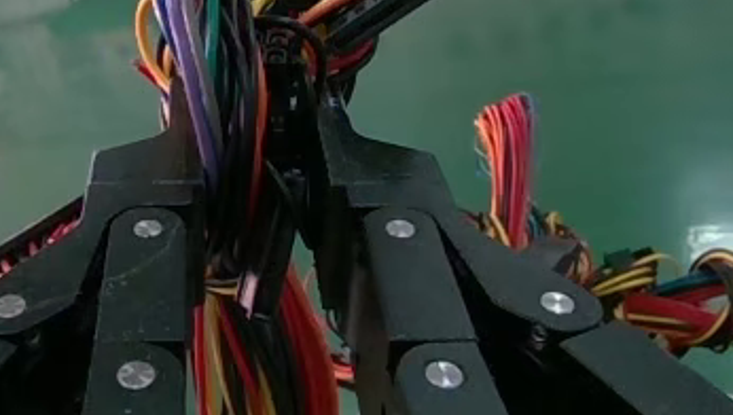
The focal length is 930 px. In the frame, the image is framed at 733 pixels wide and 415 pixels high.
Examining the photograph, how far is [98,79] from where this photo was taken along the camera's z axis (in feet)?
13.50

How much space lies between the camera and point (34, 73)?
437.0 centimetres

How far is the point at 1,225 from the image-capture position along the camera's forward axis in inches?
115.75

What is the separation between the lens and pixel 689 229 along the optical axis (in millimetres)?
2376

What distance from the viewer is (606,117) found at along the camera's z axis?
2.96 m

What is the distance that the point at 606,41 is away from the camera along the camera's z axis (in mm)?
3509
